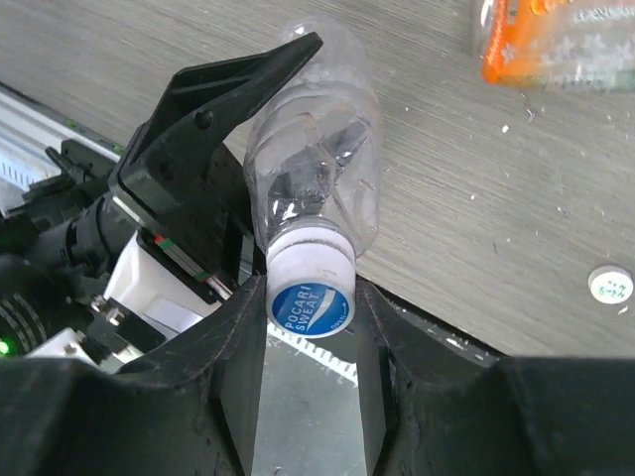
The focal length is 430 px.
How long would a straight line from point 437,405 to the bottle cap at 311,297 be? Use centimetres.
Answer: 8.4 cm
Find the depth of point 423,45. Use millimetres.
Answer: 339 mm
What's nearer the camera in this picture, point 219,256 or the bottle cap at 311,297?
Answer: the bottle cap at 311,297
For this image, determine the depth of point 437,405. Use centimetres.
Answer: 5.1 cm
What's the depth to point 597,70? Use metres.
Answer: 0.259 m
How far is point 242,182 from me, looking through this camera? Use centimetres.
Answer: 25.7 cm
